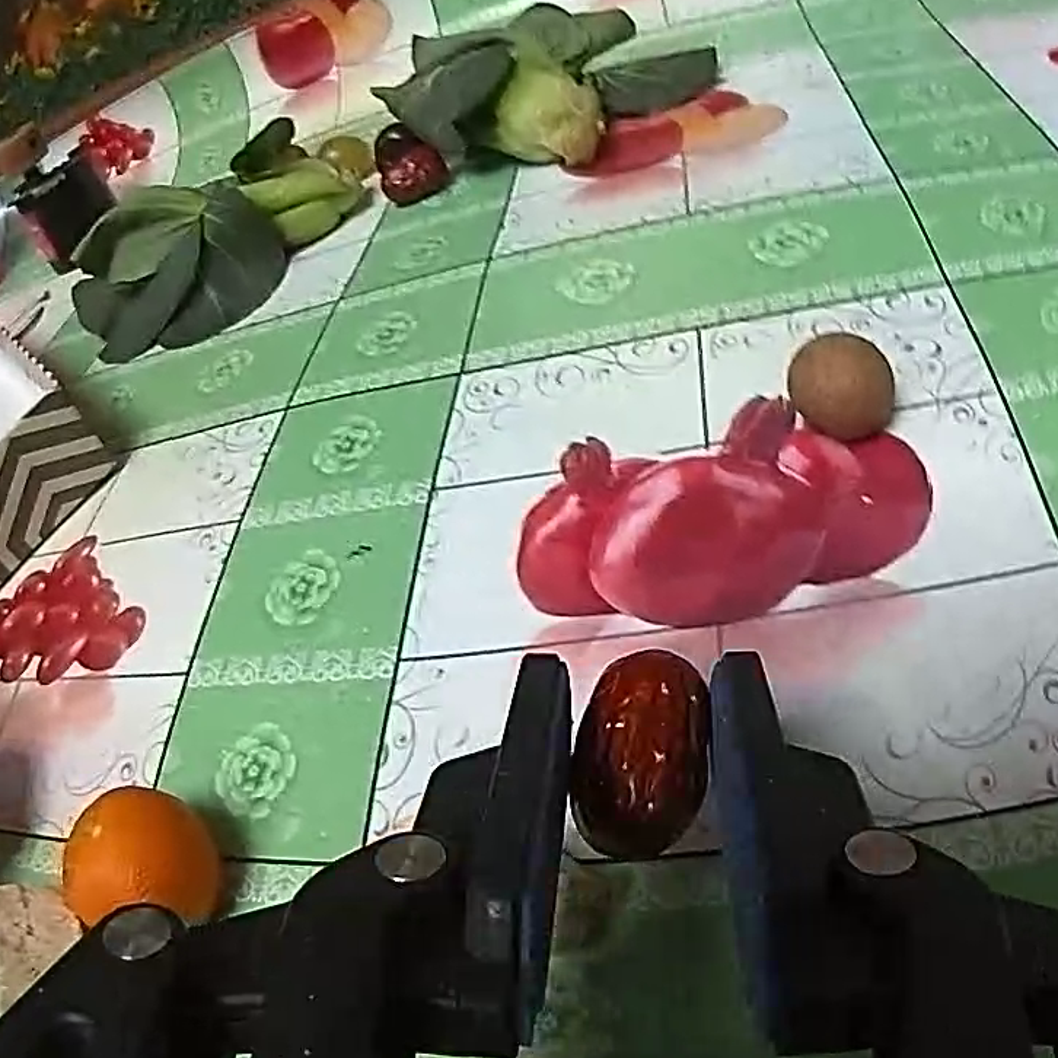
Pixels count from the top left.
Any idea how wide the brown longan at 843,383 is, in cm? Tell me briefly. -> In reality, the brown longan at 843,383 is 2.3cm wide.
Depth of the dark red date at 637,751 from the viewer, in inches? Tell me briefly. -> The dark red date at 637,751 is at a depth of 4.5in.
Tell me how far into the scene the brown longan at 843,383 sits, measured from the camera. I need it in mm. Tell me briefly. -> The camera is separated from the brown longan at 843,383 by 182mm.
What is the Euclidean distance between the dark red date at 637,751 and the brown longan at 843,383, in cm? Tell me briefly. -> The dark red date at 637,751 and the brown longan at 843,383 are 9.7cm apart.
